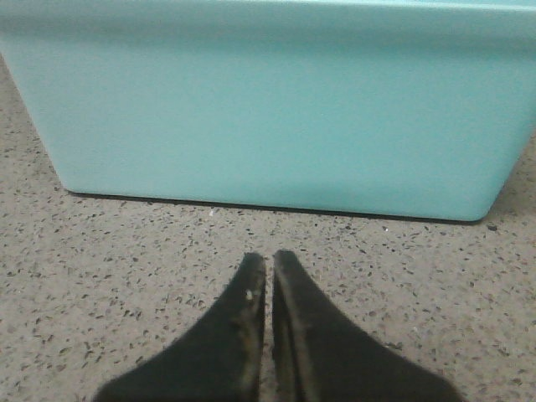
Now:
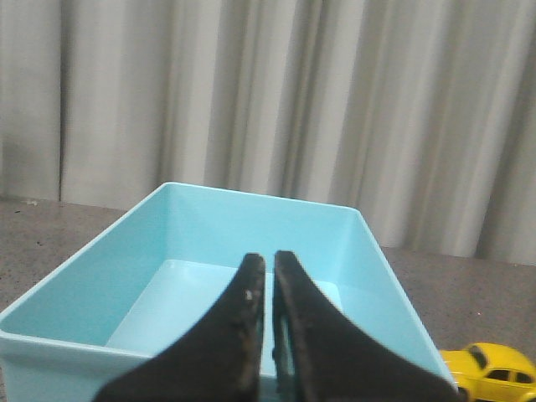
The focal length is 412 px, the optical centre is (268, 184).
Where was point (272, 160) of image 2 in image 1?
out of view
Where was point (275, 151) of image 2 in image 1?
out of view
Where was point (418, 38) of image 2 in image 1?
out of view
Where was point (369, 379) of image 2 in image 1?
on the gripper
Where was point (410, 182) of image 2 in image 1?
out of view
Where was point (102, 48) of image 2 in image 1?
out of view
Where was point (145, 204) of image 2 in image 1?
out of view
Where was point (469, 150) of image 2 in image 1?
out of view
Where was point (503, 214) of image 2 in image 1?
out of view
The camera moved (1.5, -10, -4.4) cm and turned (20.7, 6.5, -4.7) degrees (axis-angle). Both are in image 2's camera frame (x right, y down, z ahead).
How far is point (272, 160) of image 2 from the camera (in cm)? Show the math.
Same point in image 1: out of view, so can't triangulate
Estimated depth: about 66.3 cm
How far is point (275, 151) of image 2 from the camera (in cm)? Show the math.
Same point in image 1: out of view, so can't triangulate
Estimated depth: about 65.9 cm
